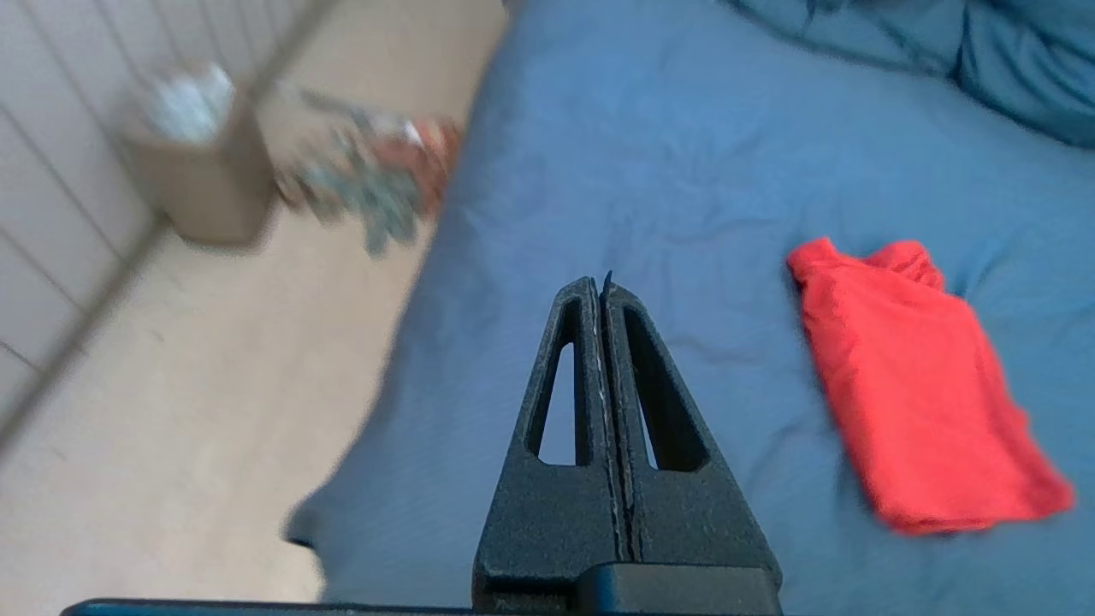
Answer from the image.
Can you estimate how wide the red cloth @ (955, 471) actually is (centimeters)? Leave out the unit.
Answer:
30.1
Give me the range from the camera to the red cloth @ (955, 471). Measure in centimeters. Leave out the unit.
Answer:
49.8
